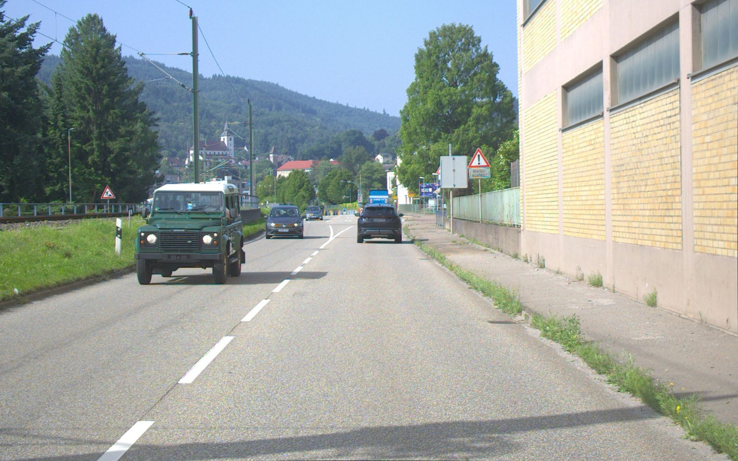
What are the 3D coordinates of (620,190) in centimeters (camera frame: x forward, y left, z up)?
(2110, -407, 57)

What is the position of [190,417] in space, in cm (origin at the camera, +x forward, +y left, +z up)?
(950, 127, -137)

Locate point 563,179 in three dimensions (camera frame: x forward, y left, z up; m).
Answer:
(27.83, -4.17, 0.96)

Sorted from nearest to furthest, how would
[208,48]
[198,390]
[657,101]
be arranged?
[198,390], [657,101], [208,48]

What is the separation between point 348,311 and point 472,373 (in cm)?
700

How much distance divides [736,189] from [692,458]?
6.84 metres

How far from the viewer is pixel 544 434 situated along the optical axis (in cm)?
891

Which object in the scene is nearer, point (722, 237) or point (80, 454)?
point (80, 454)

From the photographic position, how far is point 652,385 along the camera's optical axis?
10126 millimetres

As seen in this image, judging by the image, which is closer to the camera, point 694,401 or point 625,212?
point 694,401

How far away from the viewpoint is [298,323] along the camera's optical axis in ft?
55.7

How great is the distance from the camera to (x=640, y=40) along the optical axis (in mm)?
19357

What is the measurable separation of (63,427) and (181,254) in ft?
55.8

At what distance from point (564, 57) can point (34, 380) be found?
59.4 ft

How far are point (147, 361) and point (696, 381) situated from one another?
210 inches

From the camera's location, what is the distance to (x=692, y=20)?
16091mm

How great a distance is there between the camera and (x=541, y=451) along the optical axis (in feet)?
27.3

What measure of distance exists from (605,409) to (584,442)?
1.30 m

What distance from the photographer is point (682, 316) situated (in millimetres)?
16441

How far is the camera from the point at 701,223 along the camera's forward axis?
52.0 feet

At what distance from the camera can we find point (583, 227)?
2521 centimetres

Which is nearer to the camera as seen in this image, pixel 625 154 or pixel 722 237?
pixel 722 237

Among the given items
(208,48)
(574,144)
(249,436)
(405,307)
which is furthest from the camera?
(208,48)
